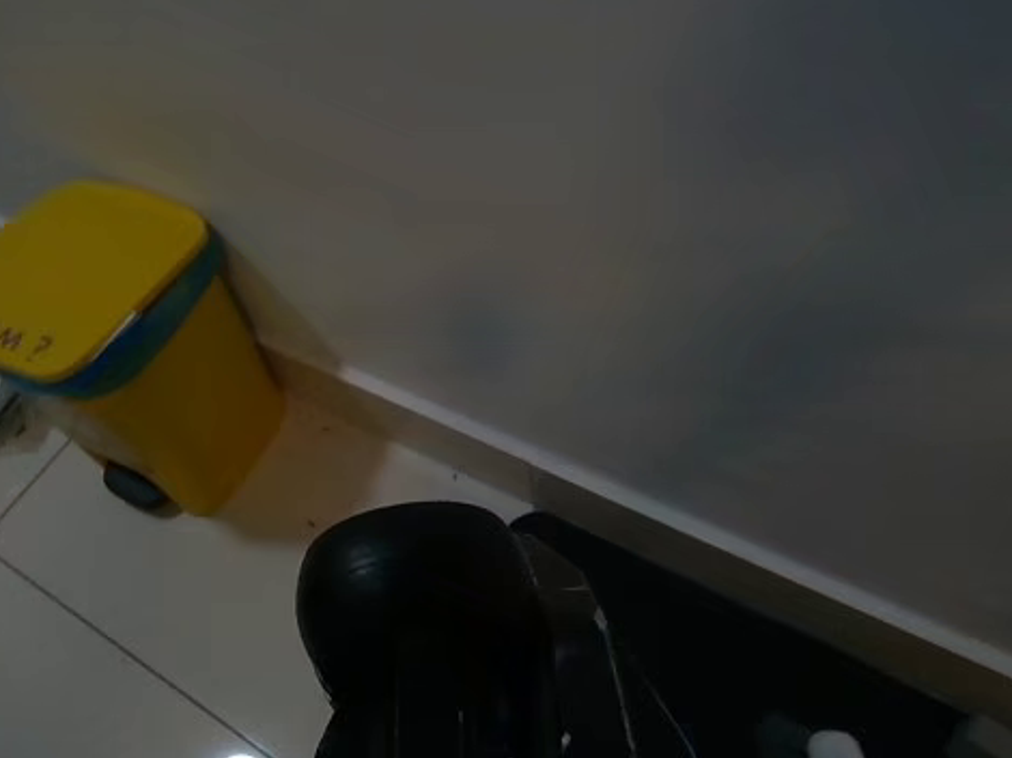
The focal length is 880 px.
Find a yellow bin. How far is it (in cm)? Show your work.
Location: (95, 298)
Edge pixels: (73, 408), (212, 232)
Size in pixels = √((212 − 73)² + (408 − 232)²) = 224 px
Real size ≈ 19.2 cm
Depth = focal length × real size ÷ size in pixels = 880 × 19.2 ÷ 224 = 75.4 cm
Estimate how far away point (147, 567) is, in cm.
89.6
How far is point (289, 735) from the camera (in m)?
0.795
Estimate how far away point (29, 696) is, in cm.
85.6
